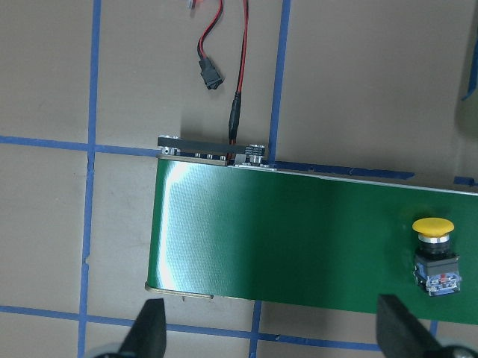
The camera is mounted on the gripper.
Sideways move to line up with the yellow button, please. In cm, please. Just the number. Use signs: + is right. +18.7
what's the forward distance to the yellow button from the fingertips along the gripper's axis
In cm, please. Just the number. 21.1
